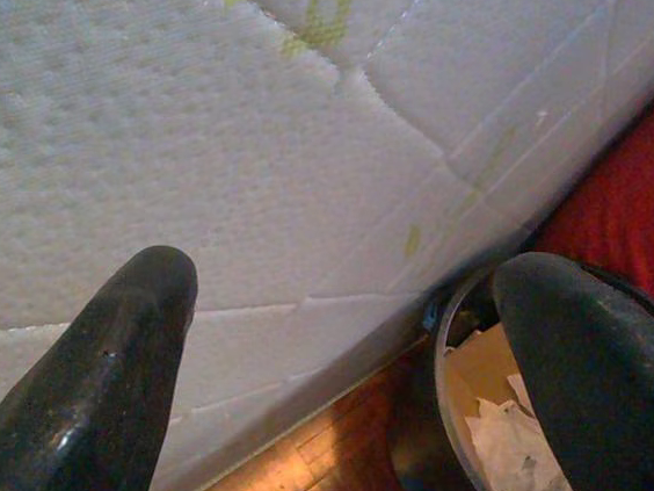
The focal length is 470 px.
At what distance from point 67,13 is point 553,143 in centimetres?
32.7

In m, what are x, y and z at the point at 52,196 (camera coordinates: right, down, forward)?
(-0.065, -0.011, 0.107)

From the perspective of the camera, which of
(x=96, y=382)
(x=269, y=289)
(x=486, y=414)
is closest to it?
(x=96, y=382)

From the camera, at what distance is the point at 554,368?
8.2cm

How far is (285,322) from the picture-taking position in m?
0.27

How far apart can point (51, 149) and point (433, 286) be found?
40.5 centimetres

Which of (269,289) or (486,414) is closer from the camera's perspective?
(269,289)

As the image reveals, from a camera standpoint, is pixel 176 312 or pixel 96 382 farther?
pixel 176 312

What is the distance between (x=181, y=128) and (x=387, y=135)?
0.293ft

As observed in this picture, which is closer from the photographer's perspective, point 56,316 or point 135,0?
point 135,0

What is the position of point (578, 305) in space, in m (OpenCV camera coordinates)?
(0.041, 0.010, 0.077)

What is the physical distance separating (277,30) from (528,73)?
151 millimetres

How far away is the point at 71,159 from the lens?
0.339 ft

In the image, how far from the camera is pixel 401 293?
1.331 feet

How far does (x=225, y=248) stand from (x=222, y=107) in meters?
0.06

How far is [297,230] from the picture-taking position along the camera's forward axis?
193 mm

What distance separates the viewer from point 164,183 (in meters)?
0.13

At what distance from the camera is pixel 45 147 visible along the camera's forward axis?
0.321ft

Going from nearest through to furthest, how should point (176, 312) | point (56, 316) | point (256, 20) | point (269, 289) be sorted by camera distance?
point (176, 312) → point (256, 20) → point (56, 316) → point (269, 289)

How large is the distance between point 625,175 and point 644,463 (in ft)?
1.49

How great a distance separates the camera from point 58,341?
6.5 centimetres

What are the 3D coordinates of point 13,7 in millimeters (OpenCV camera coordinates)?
(-52, -40, 76)

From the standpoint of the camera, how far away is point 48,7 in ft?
0.26
